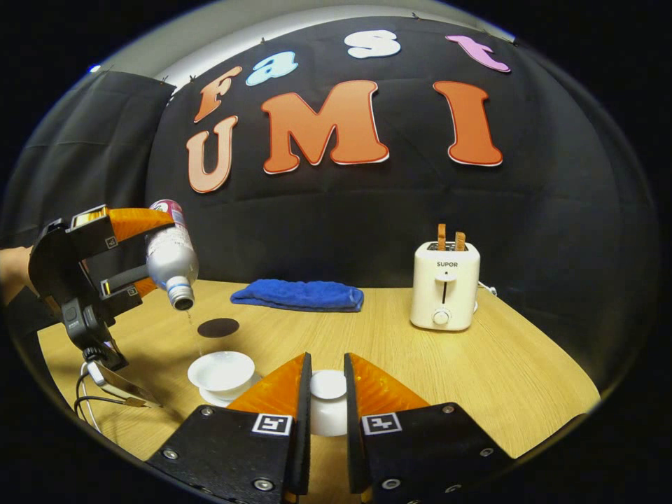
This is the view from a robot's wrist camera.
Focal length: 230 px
> Camera-to-spot at (x=423, y=350) range?
0.316m
> Next: the spot at (x=190, y=171) or the spot at (x=158, y=312), which is closer to the camera?
the spot at (x=158, y=312)
> Compute the norm of the vector from the spot at (x=190, y=171) to the spot at (x=423, y=350).
1.036m
> Does the spot at (x=359, y=173) fall at a range of less than 1m from the camera?
yes
